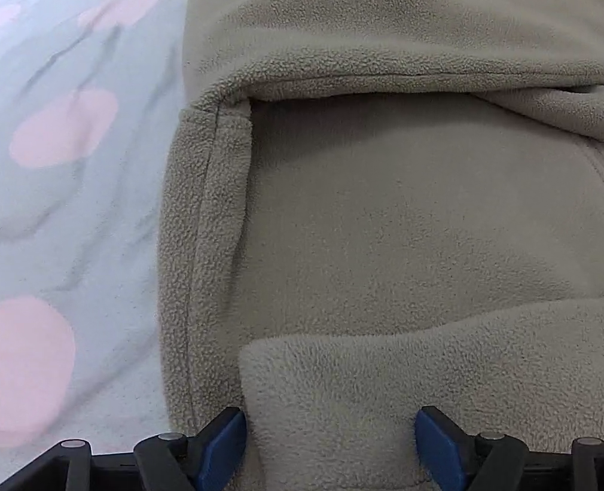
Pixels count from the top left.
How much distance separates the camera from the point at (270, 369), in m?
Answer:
The depth is 0.135 m.
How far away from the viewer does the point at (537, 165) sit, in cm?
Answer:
It's roughly 23.1 cm from the lens.
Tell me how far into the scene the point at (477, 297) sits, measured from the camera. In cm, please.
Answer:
Approximately 18.2 cm.
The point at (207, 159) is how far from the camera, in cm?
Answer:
17.5 cm or so.
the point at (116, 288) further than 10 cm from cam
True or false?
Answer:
true
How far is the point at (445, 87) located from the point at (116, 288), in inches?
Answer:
Somewhere around 7.6 in.
